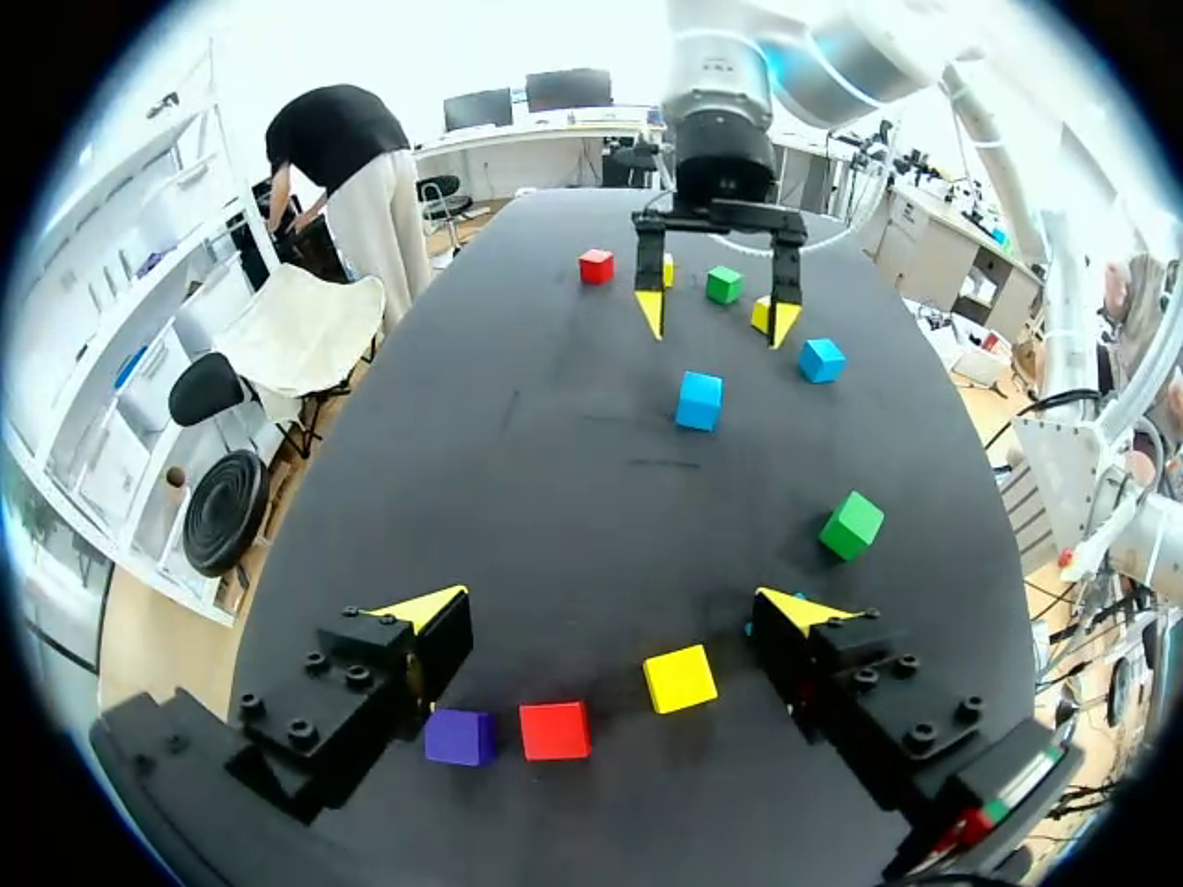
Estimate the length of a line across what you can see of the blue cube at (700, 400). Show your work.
Physical size: about 4.0 cm
Edge pixels: (695, 427), (705, 376)
Size in pixels = sqrt((705 - 695)^2 + (427 - 376)^2) = 52 px
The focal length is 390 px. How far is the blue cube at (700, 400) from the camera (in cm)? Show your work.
Distance from the camera = focal length * physical size / size in pixels = 390 * 4.0 / 52 = 30.0 cm
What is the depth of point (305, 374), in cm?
90.4
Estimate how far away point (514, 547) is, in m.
0.24
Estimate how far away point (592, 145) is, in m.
2.28
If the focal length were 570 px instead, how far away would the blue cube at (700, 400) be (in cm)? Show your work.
Distance from the camera = focal length * physical size / size in pixels = 570 * 4.0 / 52 = 43.8 cm
